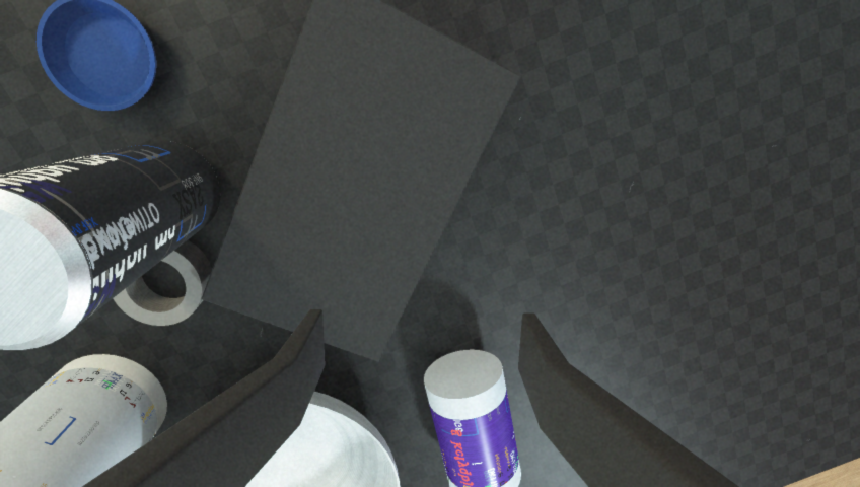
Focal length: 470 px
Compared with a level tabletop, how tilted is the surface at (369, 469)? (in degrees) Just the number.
35
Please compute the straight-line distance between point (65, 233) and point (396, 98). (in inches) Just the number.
5.8
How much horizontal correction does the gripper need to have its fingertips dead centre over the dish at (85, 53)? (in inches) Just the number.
6.8
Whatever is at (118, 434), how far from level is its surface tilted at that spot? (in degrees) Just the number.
90
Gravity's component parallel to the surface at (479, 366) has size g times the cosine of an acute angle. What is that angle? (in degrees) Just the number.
0
